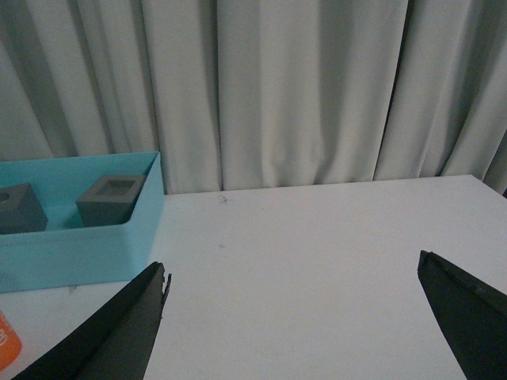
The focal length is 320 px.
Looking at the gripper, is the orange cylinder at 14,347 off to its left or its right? Left.
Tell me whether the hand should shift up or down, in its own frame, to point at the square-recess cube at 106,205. Down.
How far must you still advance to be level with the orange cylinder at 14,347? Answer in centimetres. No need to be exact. About 14 cm.
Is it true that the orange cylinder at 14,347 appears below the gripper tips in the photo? Yes.
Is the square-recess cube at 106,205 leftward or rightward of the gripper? Left.
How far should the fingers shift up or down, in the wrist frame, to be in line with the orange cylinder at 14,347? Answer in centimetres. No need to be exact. 26 cm down.
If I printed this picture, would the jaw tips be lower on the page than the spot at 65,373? No.
